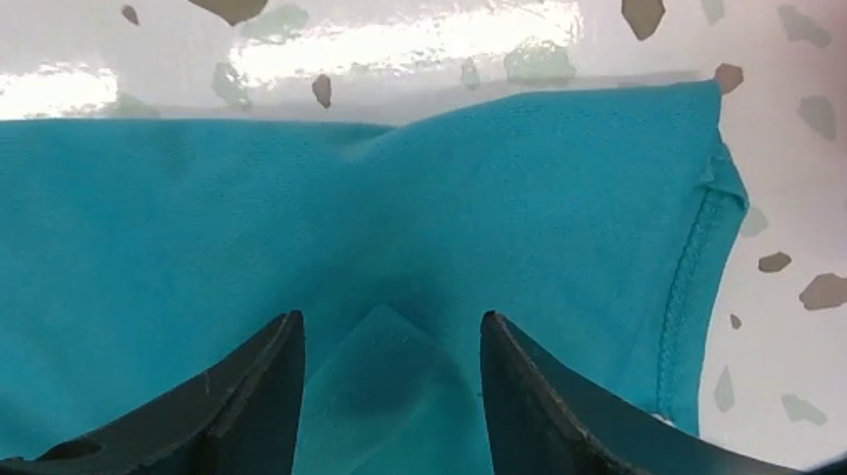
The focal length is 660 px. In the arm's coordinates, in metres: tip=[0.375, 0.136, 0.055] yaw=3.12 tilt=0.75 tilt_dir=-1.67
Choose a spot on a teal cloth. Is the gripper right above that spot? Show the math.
Teal cloth: at (52, 270)
Where the gripper would land: (384, 306)
Gap right in the image ≈ -0.085 m
Gap up in the image ≈ 0.010 m
Image right, in the arm's axes = (cos(yaw), sin(yaw)) = (cos(3.12), sin(3.12)) = (-1.000, 0.022)
Image up, in the arm's axes = (-sin(yaw), cos(yaw)) = (-0.022, -1.000)
Move = gap right × image right + gap up × image up = -0.085 × (-1.000, 0.022) + 0.010 × (-0.022, -1.000) = (0.085, -0.012) m
Goal = tip + move = (0.375, 0.136) + (0.085, -0.012) = (0.460, 0.124) m
Distance to move = √(0.085² + (-0.012)²) = 0.086 m
Lined up (within 0.02 m)? 0.086 ≥ 0.02, so no
